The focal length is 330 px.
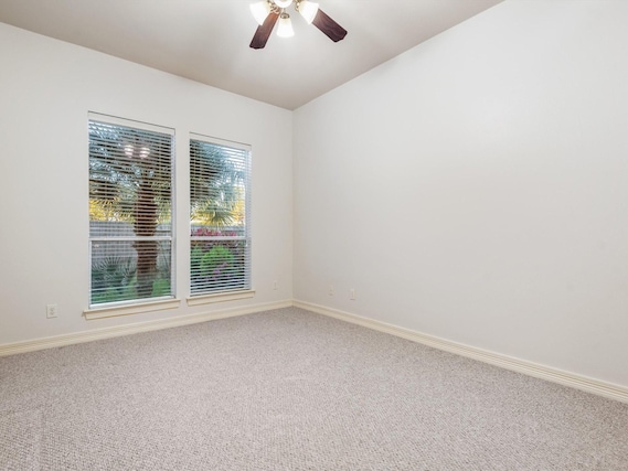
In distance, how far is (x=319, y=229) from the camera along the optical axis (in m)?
4.31

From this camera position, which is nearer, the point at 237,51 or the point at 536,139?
the point at 536,139

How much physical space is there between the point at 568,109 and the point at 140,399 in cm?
334

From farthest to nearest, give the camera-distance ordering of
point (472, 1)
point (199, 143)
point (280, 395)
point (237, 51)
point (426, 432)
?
point (199, 143), point (237, 51), point (472, 1), point (280, 395), point (426, 432)

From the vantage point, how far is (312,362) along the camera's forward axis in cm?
265

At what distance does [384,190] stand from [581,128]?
1657 mm

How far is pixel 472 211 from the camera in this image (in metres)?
2.80

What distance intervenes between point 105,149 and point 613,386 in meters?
4.49

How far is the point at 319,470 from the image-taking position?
1425 mm

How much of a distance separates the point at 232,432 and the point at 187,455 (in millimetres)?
240

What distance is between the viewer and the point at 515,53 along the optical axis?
2.52 meters

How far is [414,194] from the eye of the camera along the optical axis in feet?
10.6

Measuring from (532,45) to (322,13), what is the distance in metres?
1.53

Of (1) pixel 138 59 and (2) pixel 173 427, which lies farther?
(1) pixel 138 59

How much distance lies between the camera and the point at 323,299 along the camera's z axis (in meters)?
4.25

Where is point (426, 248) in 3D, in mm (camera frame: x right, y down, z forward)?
(1051, 125, 3137)

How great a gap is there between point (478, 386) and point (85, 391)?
2572 millimetres

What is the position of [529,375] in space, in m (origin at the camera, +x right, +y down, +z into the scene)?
(1.56, 1.01, 2.44)

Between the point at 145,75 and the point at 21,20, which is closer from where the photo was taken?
the point at 21,20

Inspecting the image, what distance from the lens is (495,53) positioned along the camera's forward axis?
2633mm

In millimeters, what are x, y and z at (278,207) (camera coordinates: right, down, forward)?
(-489, -380, 4607)

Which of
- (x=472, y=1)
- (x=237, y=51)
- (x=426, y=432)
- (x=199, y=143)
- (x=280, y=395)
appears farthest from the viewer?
(x=199, y=143)

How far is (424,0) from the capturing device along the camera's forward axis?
2556 mm
